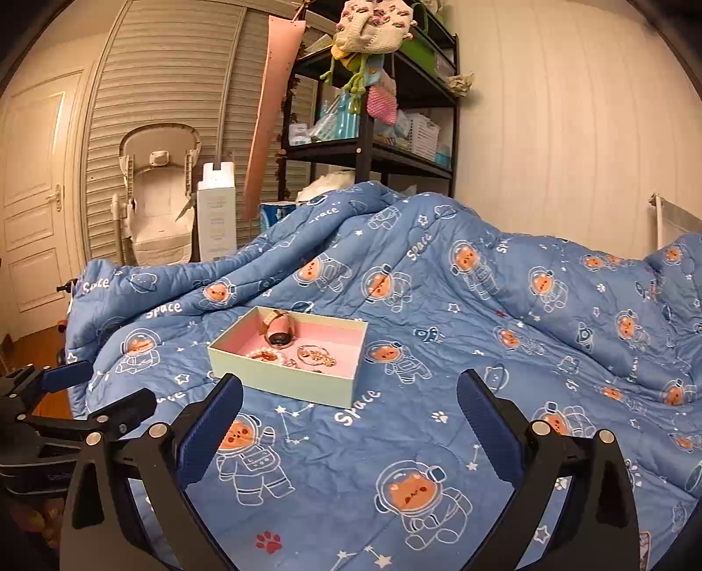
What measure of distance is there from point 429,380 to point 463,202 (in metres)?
1.285

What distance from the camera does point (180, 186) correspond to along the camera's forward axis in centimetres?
119.0

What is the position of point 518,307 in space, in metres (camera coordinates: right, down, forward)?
(0.355, 0.024, 0.493)

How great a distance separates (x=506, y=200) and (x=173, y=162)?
177.1 cm

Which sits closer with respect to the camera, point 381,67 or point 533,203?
point 381,67

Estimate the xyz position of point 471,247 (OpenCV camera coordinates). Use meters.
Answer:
(0.256, -0.102, 0.526)

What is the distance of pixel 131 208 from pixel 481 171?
5.971 ft

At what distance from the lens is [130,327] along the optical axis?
34.4 centimetres

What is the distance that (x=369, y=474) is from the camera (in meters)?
0.225

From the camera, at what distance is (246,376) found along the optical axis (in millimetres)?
320

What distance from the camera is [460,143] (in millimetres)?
1248

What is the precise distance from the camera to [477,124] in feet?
3.738

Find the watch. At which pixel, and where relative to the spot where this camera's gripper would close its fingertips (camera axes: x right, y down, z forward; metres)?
[278,331], offset (-0.127, 0.026, 0.329)

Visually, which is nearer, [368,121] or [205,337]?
[205,337]

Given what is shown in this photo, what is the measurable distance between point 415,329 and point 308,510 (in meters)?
0.385

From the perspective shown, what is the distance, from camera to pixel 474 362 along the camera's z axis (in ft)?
1.326

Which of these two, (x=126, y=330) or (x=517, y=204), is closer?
(x=126, y=330)

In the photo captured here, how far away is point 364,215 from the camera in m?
0.633
